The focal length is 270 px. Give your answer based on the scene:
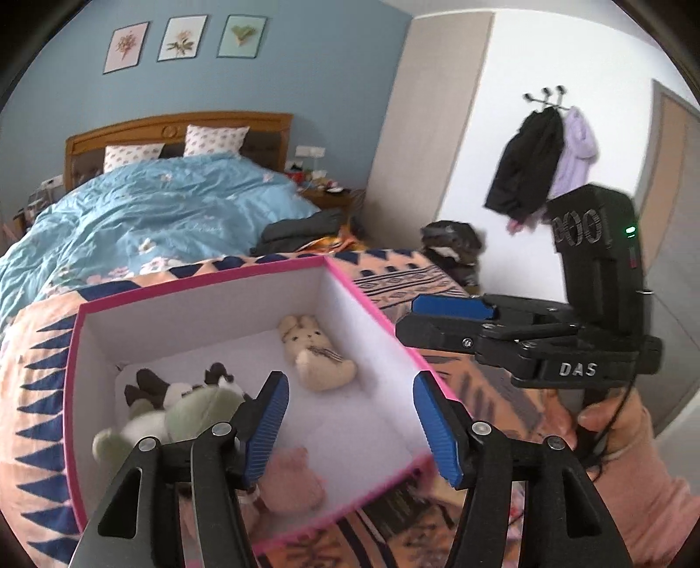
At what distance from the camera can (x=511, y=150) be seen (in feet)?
3.28

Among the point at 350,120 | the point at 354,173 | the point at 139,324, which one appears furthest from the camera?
the point at 354,173

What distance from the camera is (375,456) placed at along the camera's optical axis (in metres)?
0.24

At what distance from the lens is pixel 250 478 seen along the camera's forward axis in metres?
0.06

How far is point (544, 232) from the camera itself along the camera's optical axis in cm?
113.5

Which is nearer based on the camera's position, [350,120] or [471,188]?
[471,188]

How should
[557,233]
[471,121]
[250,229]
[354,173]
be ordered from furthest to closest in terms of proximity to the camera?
[354,173]
[471,121]
[250,229]
[557,233]

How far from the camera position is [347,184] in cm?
222.4

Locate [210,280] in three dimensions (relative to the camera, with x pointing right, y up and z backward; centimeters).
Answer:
(-14.2, 2.8, -24.5)

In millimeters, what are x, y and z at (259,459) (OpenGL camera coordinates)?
(-28, -47, -70)

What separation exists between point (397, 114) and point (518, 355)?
2342 millimetres

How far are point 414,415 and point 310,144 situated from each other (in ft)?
7.06

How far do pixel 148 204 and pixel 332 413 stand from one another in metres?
0.94

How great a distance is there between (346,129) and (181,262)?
1.93 m

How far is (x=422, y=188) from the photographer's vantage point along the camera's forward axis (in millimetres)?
1793

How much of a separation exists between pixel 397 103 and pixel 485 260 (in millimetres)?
1491

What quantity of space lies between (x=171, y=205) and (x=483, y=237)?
64.88 inches

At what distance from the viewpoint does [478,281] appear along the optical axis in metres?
1.59

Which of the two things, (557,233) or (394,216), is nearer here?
(557,233)

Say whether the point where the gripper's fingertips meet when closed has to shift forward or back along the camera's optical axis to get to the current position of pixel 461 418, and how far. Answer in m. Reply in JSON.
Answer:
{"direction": "back", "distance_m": 0.050}

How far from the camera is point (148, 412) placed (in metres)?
0.15

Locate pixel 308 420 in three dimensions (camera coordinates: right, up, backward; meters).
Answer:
(-0.044, -0.117, -0.260)

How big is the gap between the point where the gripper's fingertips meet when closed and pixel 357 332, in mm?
163

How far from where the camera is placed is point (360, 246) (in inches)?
29.65

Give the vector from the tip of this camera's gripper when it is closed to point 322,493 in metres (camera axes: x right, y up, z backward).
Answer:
(-0.022, -0.111, -0.043)

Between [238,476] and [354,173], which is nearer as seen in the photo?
[238,476]

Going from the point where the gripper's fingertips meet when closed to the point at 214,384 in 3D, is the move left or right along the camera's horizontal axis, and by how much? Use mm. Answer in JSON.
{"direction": "left", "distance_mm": 131}
